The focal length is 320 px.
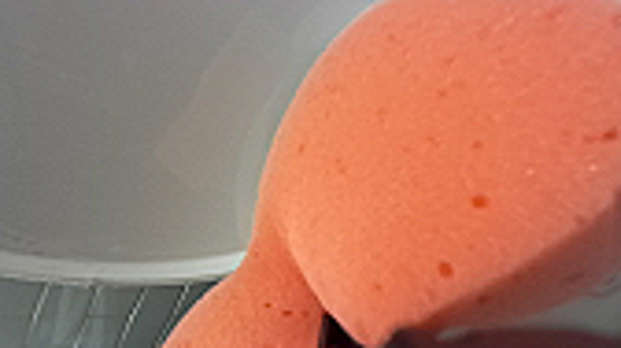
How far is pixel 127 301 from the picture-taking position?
2.102ft

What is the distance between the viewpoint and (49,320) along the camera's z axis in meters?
0.579

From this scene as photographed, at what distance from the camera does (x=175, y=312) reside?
2.287 ft

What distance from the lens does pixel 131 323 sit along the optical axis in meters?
0.669

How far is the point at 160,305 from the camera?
2.244ft

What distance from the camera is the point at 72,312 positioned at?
0.593 m

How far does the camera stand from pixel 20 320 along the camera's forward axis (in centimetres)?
55.2

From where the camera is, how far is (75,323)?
0.607 meters

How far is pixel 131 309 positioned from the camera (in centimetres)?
65.3
